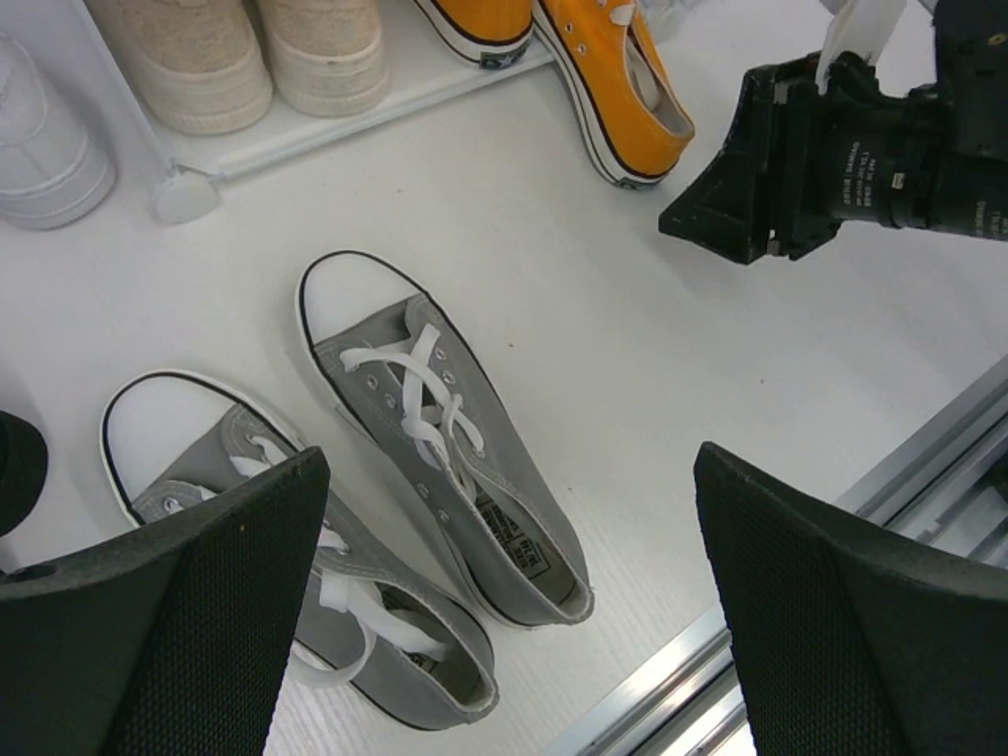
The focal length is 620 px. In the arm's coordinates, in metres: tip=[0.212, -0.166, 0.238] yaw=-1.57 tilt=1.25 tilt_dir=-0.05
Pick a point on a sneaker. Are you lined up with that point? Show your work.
Sneaker: at (635, 125)
Spot straight below the gripper: (454, 545)
Gap right in the image: about 0.114 m
Gap up in the image: about 0.278 m
Image right, in the arm's axes = (cos(yaw), sin(yaw)) = (cos(-1.57), sin(-1.57)) = (0.001, -1.000)
Image up, in the arm's axes = (-sin(yaw), cos(yaw)) = (1.000, 0.001)
Move = gap right * image right + gap up * image up = 0.114 * (0.001, -1.000) + 0.278 * (1.000, 0.001) = (0.278, -0.114) m
New position = tip + move = (0.212, -0.166) + (0.278, -0.114) = (0.490, -0.280) m
Distance to move = sqrt(0.278^2 + (-0.114)^2) = 0.300 m
Lined up (within 0.02 m)? 0.300 >= 0.02, so no
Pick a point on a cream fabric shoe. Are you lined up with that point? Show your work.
Cream fabric shoe: at (326, 51)
Spot straight below the gripper: (454, 545)
Gap right in the image: about -0.092 m
Gap up in the image: about 0.298 m
Image right, in the arm's axes = (cos(yaw), sin(yaw)) = (cos(-1.57), sin(-1.57)) = (0.001, -1.000)
Image up, in the arm's axes = (-sin(yaw), cos(yaw)) = (1.000, 0.001)
Move = gap right * image right + gap up * image up = -0.092 * (0.001, -1.000) + 0.298 * (1.000, 0.001) = (0.298, 0.092) m
New position = tip + move = (0.212, -0.166) + (0.298, 0.092) = (0.510, -0.074) m
Distance to move = sqrt(0.298^2 + 0.092^2) = 0.312 m
Lined up (within 0.02 m)? 0.312 >= 0.02, so no
